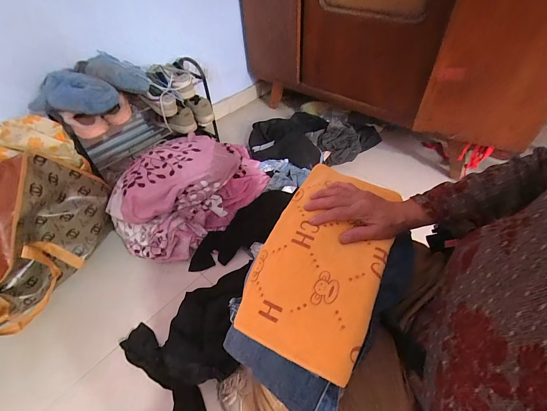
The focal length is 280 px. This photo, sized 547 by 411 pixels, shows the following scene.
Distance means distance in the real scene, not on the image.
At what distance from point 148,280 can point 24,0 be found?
3.207 feet

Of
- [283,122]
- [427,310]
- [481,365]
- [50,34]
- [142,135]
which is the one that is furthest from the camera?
[283,122]

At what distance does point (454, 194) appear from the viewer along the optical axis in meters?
0.43

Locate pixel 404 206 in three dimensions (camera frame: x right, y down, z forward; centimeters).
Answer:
(21.3, 0.1, 45.6)

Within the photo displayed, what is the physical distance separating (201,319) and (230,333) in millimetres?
335

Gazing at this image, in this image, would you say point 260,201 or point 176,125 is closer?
point 260,201

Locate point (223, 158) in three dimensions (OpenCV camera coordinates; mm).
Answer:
(-187, -176, 1054)

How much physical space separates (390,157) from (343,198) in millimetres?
1052

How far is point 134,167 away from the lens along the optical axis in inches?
39.41

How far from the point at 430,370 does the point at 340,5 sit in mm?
1471

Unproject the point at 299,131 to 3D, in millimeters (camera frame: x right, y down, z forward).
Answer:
(133, -371, 1413)

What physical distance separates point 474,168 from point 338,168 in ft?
1.82

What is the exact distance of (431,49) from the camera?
1124 millimetres

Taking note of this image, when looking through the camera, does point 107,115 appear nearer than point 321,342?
No

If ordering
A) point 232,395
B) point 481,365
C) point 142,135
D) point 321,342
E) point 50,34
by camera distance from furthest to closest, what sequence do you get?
point 142,135 > point 50,34 > point 232,395 > point 321,342 > point 481,365

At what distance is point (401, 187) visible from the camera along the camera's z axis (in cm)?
133.5

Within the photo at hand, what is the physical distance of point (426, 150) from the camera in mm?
1385

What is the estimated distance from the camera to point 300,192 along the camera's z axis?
51.5cm

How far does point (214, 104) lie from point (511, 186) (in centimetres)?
163.8

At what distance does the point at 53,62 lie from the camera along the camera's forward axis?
1.16 meters

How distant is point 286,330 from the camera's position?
1.263ft

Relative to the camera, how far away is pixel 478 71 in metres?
0.92
